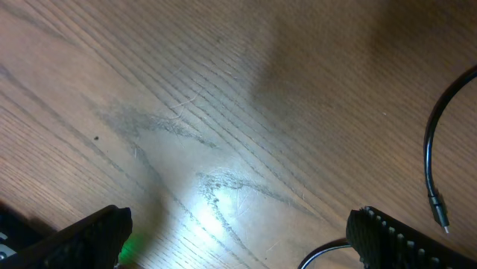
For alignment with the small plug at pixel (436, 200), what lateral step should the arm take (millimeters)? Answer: right by 155 millimetres
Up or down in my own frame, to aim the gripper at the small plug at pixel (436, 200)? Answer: down
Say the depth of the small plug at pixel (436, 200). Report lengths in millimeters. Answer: 188 millimetres
